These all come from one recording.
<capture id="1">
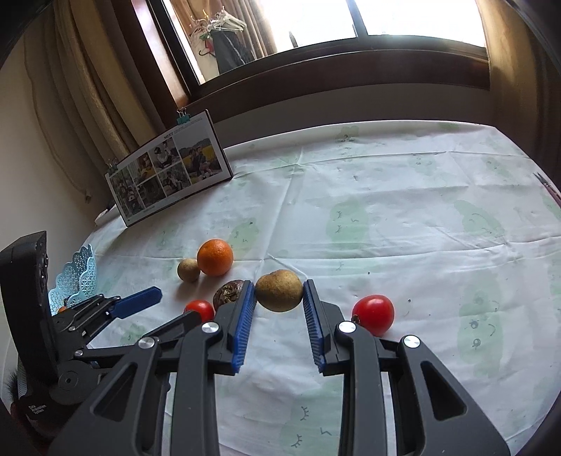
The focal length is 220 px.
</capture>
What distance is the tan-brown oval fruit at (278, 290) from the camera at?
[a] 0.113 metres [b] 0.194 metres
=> a
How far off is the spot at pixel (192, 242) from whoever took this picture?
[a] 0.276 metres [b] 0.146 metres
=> a
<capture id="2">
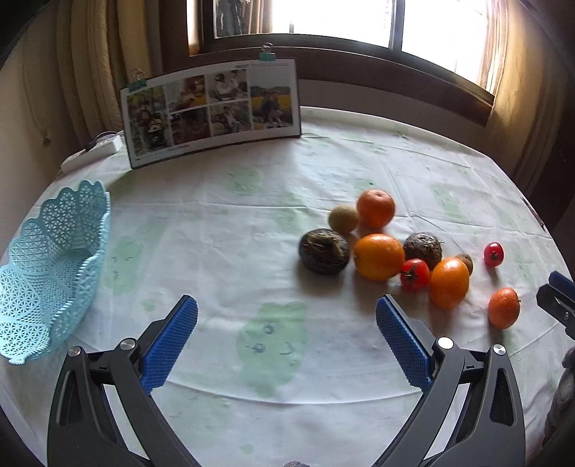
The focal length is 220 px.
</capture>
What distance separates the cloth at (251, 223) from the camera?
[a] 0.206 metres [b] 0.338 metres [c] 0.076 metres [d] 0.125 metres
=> a
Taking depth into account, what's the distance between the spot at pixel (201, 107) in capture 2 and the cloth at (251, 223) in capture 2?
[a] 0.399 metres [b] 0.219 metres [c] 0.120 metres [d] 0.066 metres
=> b
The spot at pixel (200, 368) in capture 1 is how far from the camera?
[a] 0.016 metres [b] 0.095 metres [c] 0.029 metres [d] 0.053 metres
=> d
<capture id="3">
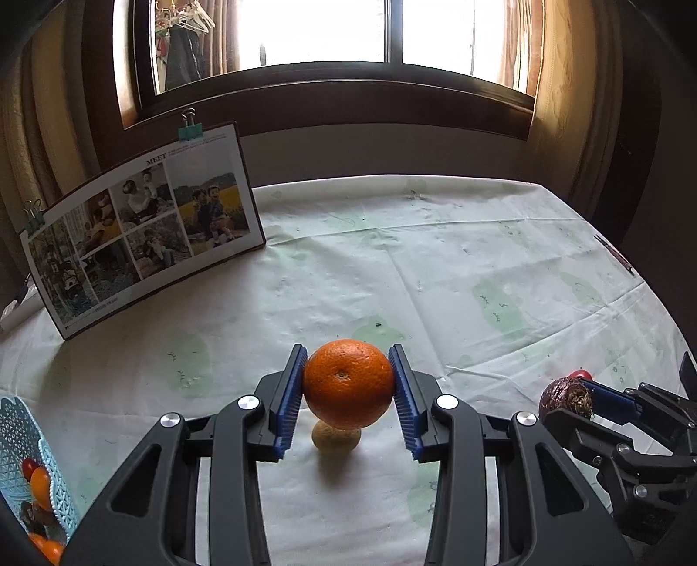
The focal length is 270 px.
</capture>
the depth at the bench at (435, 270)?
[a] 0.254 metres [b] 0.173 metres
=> a
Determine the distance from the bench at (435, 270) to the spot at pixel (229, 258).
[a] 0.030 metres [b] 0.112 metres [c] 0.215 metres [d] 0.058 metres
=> c
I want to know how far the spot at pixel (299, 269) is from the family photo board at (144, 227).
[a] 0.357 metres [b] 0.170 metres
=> b
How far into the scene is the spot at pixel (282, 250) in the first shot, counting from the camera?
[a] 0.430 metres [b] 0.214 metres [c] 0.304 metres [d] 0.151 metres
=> b
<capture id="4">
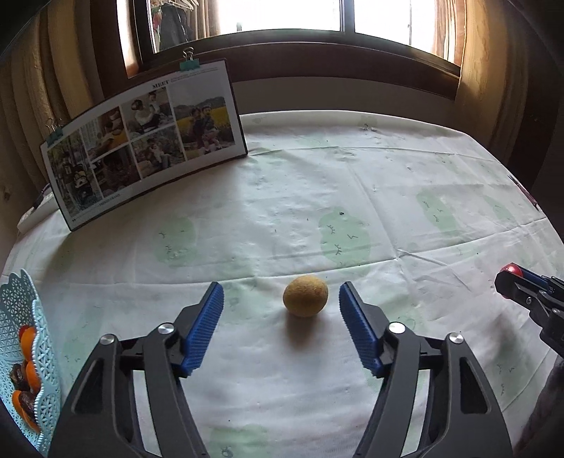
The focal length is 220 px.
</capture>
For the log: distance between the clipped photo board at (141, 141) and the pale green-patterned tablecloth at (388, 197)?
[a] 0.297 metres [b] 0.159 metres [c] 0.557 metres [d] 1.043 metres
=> a
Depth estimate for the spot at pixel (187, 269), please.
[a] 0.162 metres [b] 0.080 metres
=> a
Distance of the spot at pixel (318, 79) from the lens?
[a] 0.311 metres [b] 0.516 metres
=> b
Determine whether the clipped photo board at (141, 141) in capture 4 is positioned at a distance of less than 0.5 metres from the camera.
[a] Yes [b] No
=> a
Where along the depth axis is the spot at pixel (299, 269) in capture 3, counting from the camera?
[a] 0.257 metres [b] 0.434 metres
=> a
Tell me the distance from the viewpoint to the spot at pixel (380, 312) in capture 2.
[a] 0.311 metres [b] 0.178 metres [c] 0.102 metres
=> c
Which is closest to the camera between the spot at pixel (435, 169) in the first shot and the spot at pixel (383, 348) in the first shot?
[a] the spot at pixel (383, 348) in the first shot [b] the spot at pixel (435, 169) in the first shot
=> a
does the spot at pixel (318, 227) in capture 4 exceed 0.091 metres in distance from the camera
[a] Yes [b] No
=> a
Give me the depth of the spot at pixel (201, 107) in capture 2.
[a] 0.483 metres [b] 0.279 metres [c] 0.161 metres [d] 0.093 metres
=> b
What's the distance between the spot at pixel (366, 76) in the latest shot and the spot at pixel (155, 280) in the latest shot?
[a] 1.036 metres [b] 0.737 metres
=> b
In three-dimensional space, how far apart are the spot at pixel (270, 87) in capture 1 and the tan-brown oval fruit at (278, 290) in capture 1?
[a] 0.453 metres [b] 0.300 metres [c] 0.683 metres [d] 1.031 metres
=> c
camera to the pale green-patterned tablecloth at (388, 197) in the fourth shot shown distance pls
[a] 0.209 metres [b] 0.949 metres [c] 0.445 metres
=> a
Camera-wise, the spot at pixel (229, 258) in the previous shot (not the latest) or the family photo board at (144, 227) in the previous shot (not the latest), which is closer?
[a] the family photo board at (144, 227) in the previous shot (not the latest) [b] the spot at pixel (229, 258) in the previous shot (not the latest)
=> a
